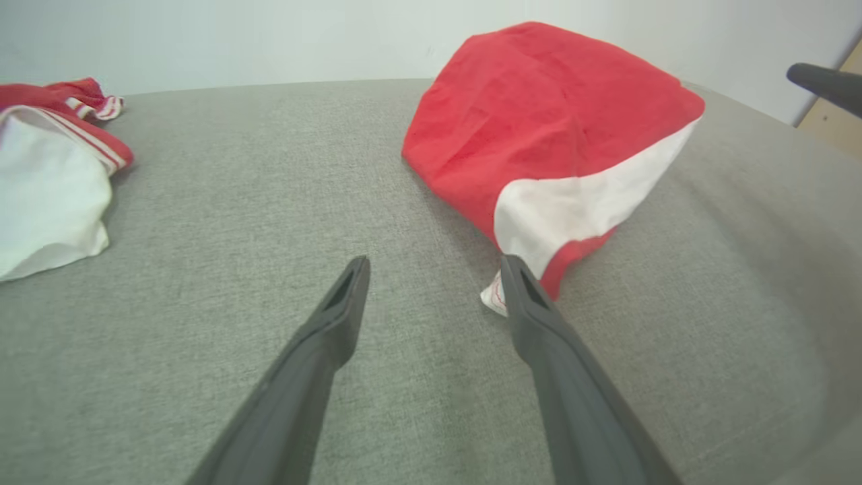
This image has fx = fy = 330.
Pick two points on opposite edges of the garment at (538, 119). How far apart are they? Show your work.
Real span ≈ 16.7 cm
Opposite edges: (458, 48), (636, 207)
Span in the image = √((636 - 458)² + (207 - 48)²) = 239 px
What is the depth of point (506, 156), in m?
0.180
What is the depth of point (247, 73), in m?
0.513
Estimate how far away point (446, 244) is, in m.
0.190
